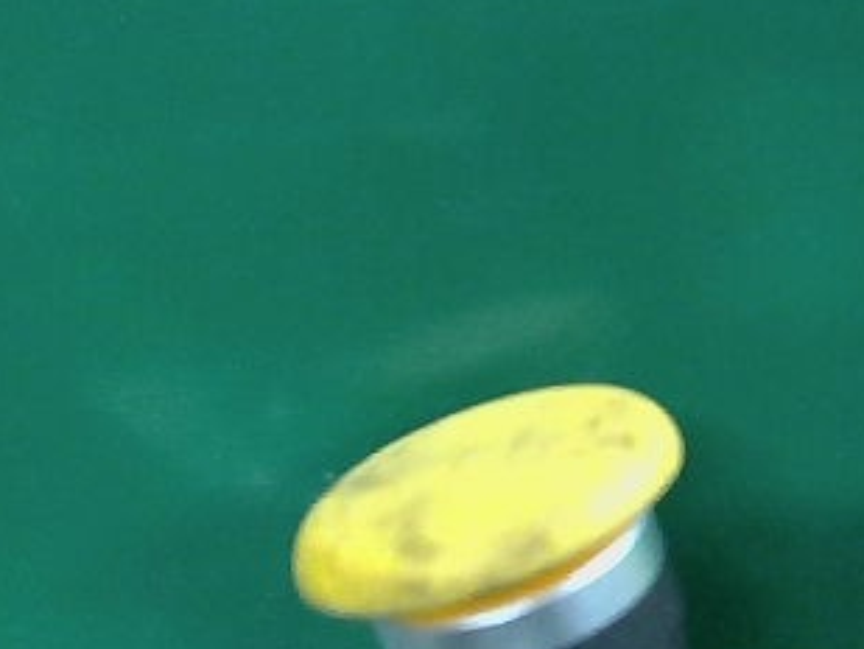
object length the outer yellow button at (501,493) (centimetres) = 4
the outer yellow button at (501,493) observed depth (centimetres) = 12
